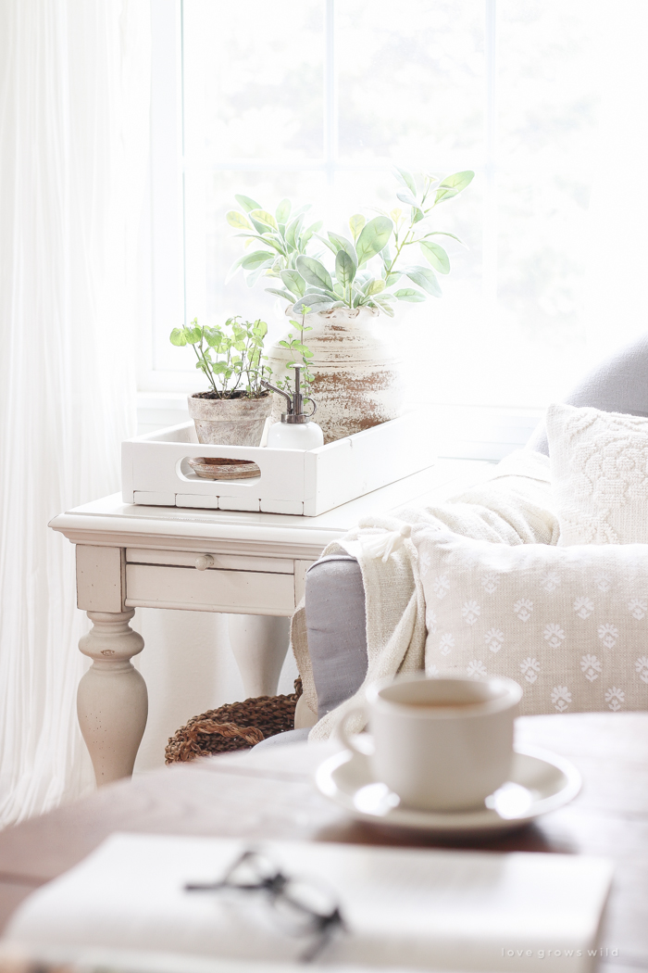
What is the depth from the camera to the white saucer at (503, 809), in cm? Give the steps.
Edges: (317, 788), (580, 786)
Physical size across the view ≈ 18.3 cm
Size in pixels = √((580 - 317)² + (788 - 786)²) = 263 px
Focal length ≈ 2330 px
Distance = focal length · physical size / size in pixels = 2330 · 18.3 / 263 = 162.1 cm
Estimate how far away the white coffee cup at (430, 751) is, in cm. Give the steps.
Edges: (337, 733), (512, 733)
Physical size across the view ≈ 11.6 cm
Size in pixels = 512 - 337 = 175 px
Distance = focal length · physical size / size in pixels = 2330 · 11.6 / 175 = 154.4 cm
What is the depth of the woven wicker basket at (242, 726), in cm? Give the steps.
Edges: (165, 752), (296, 705)
Physical size across the view ≈ 20.1 cm
Size in pixels = √((296 - 165)² + (752 - 705)²) = 139 px
Distance = focal length · physical size / size in pixels = 2330 · 20.1 / 139 = 336.9 cm
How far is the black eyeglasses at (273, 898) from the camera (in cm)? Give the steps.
Edges: (189, 882), (315, 959)
Physical size across the view ≈ 8.1 cm
Size in pixels = √((315 - 189)² + (959 - 882)²) = 148 px
Distance = focal length · physical size / size in pixels = 2330 · 8.1 / 148 = 127.5 cm
